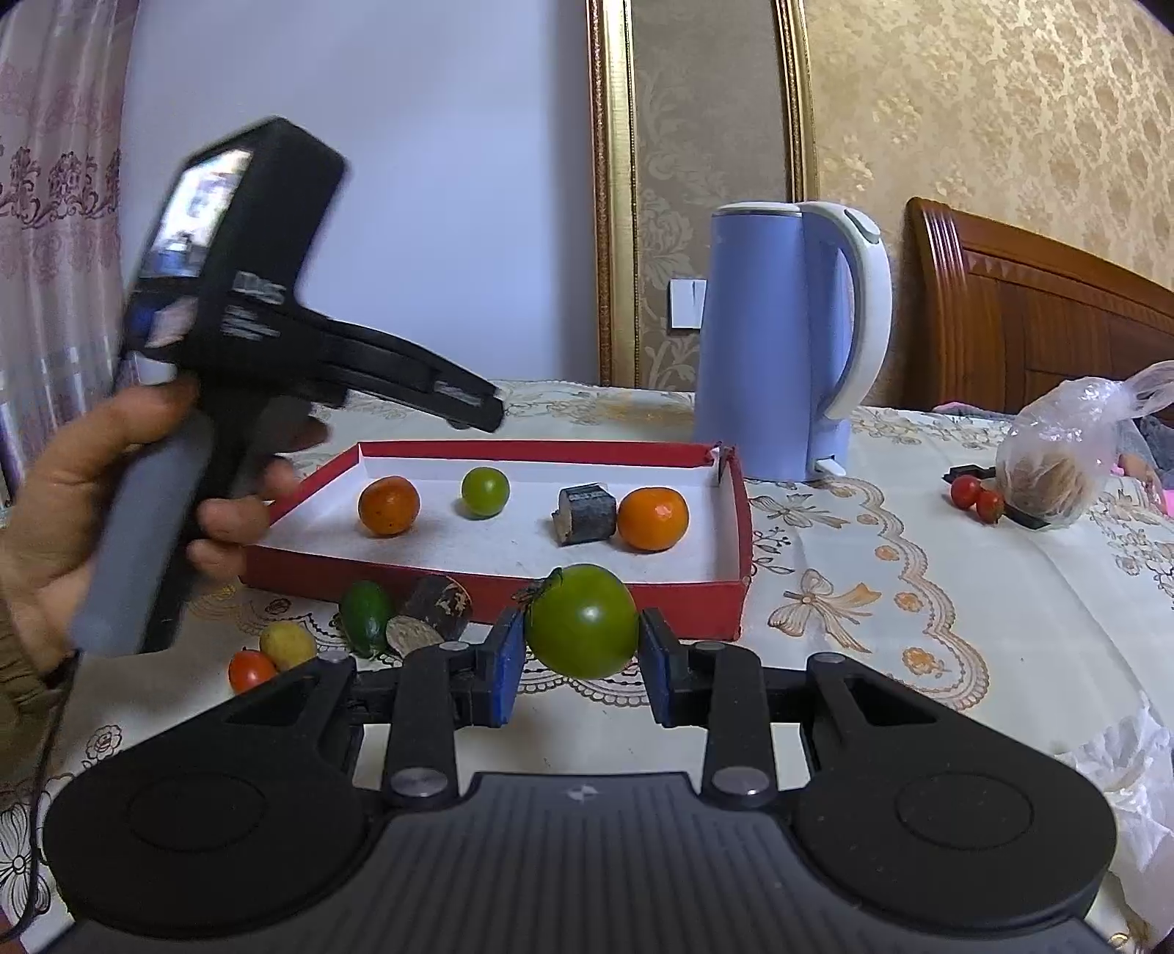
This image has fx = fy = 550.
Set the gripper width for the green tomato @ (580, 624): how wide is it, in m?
0.028 meters.
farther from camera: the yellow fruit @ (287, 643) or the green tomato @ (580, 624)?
The yellow fruit.
